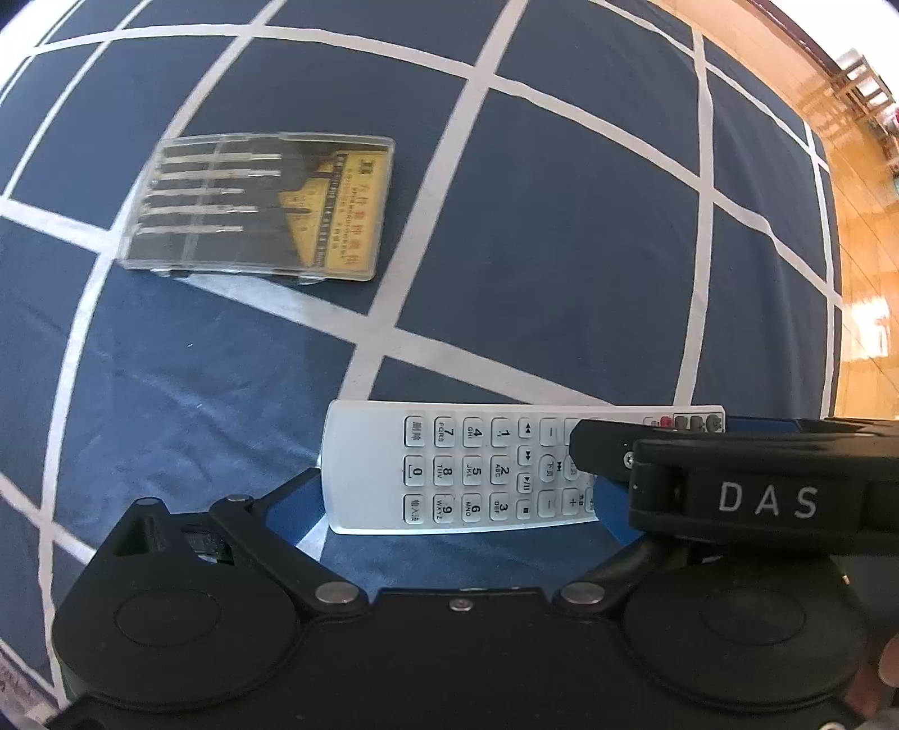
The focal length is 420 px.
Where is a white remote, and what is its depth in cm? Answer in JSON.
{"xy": [400, 467], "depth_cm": 13.3}
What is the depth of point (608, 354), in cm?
18.1
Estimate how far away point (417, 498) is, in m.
0.133
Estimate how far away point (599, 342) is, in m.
0.181
